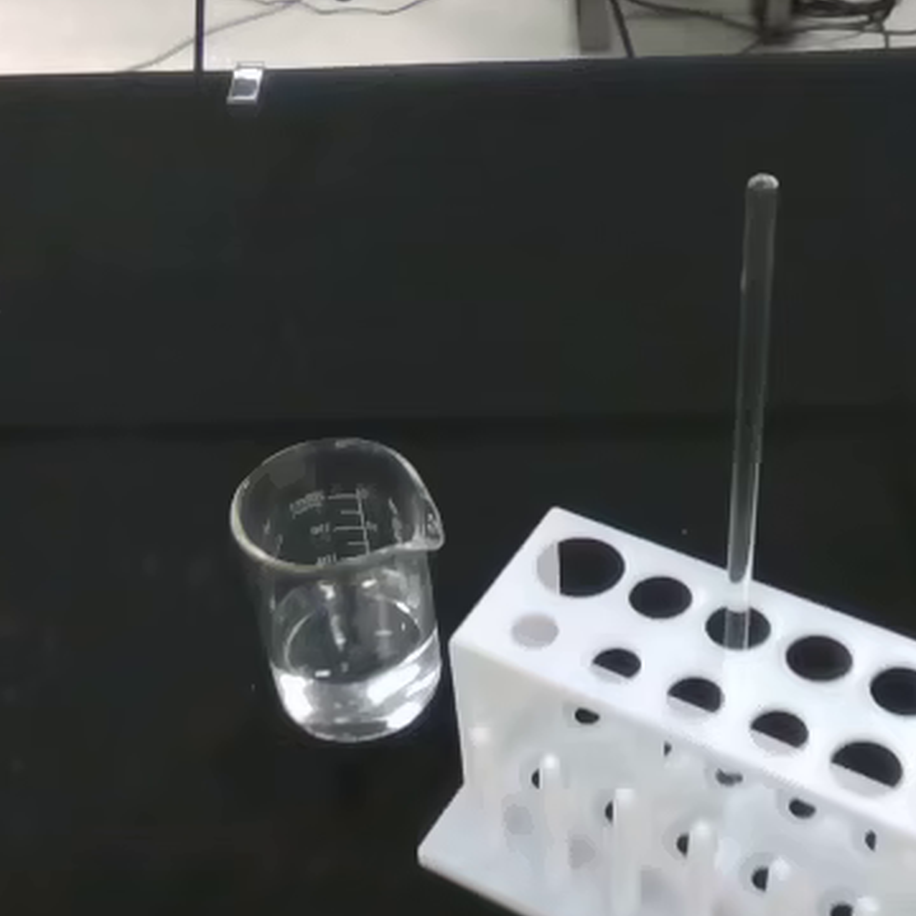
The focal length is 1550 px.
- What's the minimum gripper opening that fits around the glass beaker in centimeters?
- The real width of the glass beaker is roughly 6.2 cm.
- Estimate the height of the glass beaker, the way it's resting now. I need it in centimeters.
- As it sits, the glass beaker is 9.9 cm tall.
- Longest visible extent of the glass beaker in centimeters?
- The object referred to as the glass beaker is roughly 11.5 cm long.
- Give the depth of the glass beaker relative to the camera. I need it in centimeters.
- The estimated depth of the glass beaker from the camera is 60.4 cm.
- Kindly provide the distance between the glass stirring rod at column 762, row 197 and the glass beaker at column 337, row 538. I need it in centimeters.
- In the real scene, the glass stirring rod at column 762, row 197 and the glass beaker at column 337, row 538 are separated by 25.2 cm, point to point.
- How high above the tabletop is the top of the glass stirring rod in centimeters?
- Measured up from the tabletop, the highest point of the glass stirring rod is at 24.3 cm.
